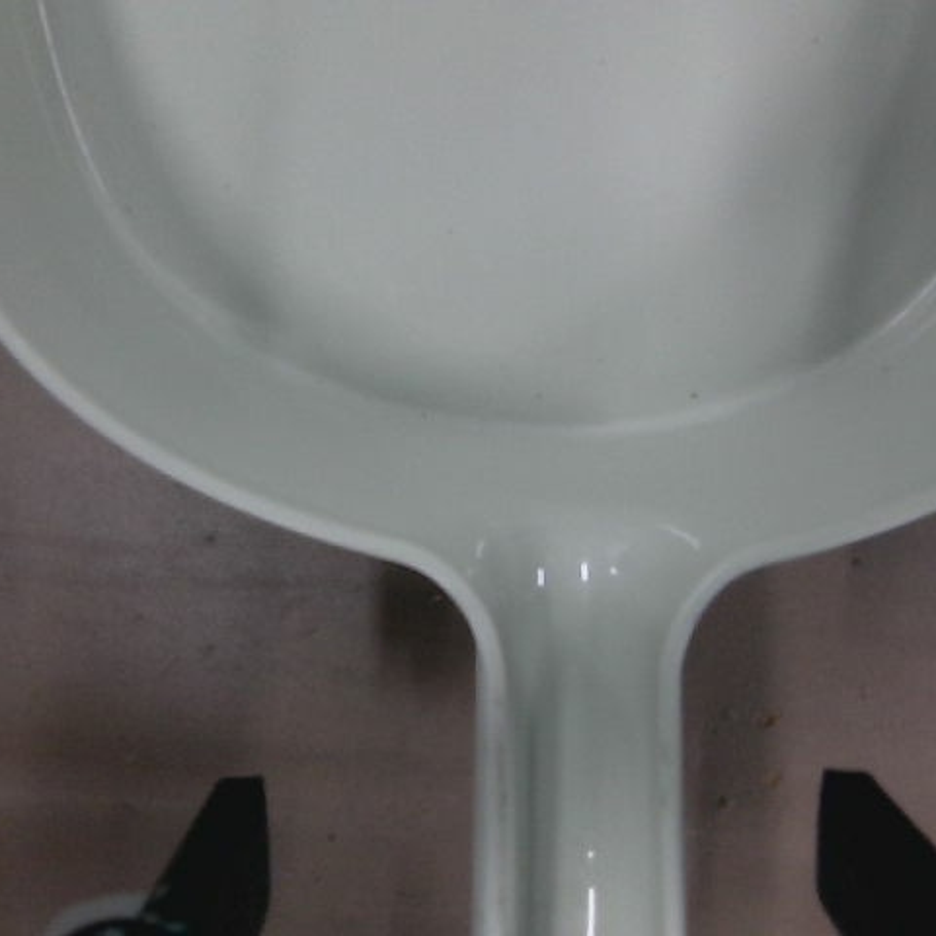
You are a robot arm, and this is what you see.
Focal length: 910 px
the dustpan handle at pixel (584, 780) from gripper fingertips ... 3.0 cm.
